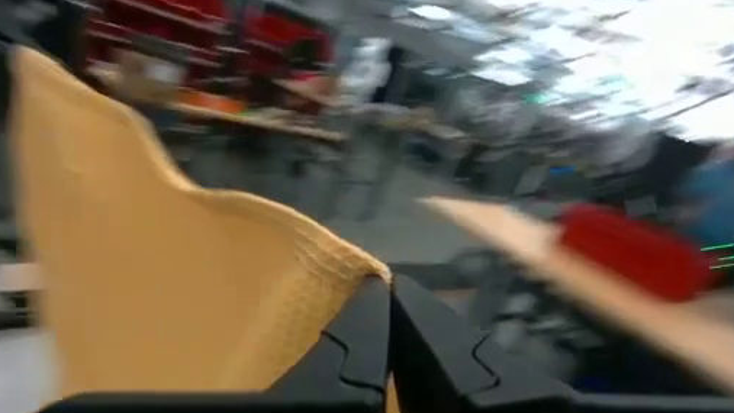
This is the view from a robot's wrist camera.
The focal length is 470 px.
At what distance from the camera does pixel (598, 358) appear in metres? Digits only.
2.20
Is it pixel (673, 319) or pixel (203, 96) that's farther from the camera?
pixel (203, 96)
Compare pixel (631, 341) with pixel (211, 38): which one is closer to the camera?
pixel (631, 341)
How far does pixel (422, 144) lie from the point of view of this shot in metres? Digits only.
5.12
